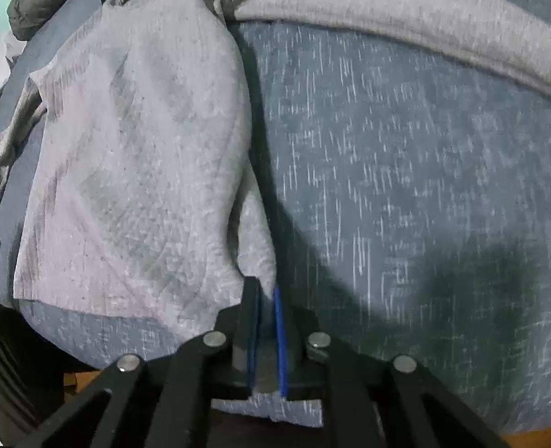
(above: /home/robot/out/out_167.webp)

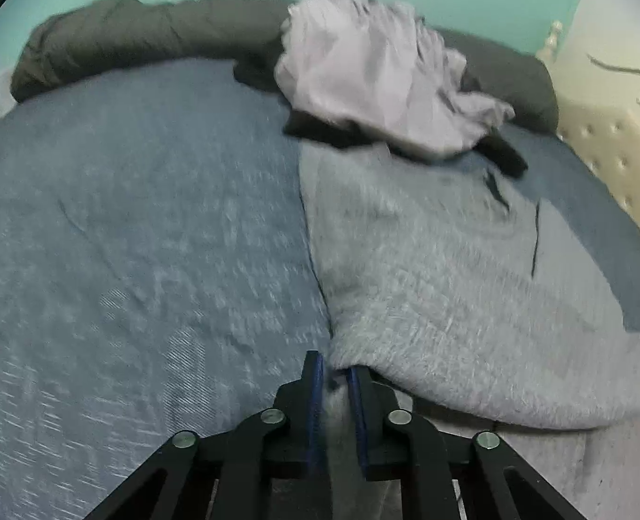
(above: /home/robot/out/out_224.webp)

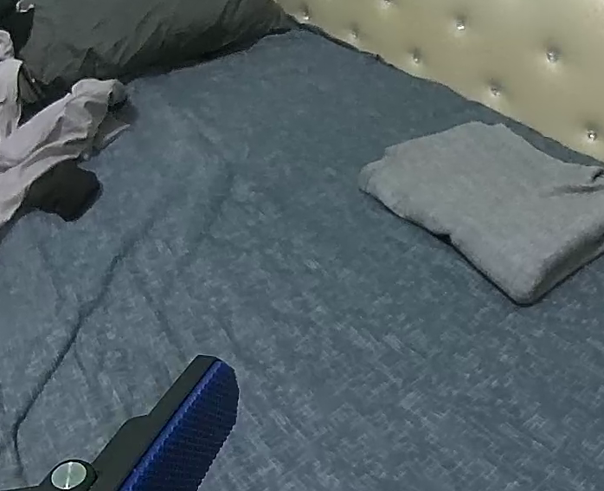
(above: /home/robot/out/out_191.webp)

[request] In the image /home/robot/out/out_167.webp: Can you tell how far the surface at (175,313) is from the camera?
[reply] Roughly 16.4 centimetres.
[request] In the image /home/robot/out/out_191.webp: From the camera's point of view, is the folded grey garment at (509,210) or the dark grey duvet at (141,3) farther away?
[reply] The dark grey duvet.
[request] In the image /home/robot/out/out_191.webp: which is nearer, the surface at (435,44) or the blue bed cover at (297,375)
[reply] The blue bed cover at (297,375).
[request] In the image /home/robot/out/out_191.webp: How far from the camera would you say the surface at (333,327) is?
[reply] Roughly 54.2 centimetres.
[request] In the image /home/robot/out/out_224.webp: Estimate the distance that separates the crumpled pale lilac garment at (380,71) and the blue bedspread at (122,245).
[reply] Roughly 36.5 centimetres.
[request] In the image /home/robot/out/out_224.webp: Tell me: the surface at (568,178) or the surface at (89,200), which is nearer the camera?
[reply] The surface at (89,200).
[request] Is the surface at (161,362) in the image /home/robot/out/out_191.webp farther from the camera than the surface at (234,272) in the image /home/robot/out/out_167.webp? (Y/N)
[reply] Y.
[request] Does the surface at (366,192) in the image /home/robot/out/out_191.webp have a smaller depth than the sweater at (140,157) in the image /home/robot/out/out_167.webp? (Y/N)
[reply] N.
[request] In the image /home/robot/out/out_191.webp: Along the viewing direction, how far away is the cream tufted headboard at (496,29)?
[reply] Roughly 77.6 centimetres.
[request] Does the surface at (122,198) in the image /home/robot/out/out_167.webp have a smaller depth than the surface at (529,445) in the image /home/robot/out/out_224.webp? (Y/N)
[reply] N.
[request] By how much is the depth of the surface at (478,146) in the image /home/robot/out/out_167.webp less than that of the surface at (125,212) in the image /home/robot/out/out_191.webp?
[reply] 57.5 centimetres.
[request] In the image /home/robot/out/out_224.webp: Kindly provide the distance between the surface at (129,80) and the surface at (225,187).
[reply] Roughly 45.5 centimetres.
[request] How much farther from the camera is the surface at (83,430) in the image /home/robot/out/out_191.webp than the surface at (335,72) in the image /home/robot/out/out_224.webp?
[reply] 16.9 centimetres.
